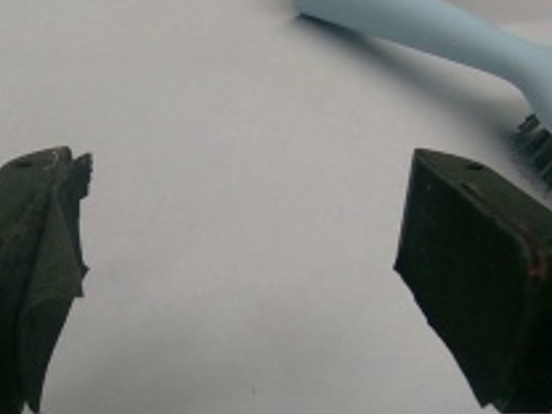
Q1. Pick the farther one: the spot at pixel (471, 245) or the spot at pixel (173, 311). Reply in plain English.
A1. Looking at the spot at pixel (471, 245) and the spot at pixel (173, 311), the one further back is the spot at pixel (173, 311).

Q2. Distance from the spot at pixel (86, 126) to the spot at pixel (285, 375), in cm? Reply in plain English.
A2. As the crow flies, the spot at pixel (285, 375) to the spot at pixel (86, 126) is 10.7 cm.

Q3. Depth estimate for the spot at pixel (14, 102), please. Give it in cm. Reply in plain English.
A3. The spot at pixel (14, 102) sits 19.2 cm from the camera.

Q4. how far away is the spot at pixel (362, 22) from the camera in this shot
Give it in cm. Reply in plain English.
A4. In camera coordinates, the spot at pixel (362, 22) has a depth of 25.2 cm.

